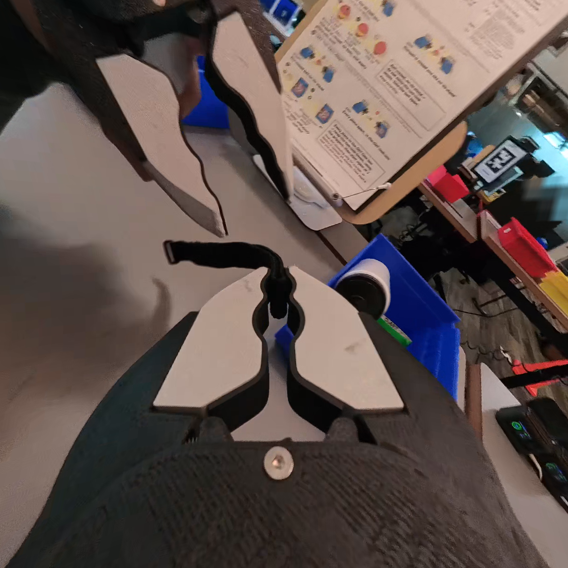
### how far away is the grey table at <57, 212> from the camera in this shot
27.1 cm

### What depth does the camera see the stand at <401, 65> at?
41.7 cm

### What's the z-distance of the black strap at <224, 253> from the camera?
18.9 cm

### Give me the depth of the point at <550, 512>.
45.8 cm

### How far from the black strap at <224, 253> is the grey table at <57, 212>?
22.4 cm

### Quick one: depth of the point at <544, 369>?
178.8 cm

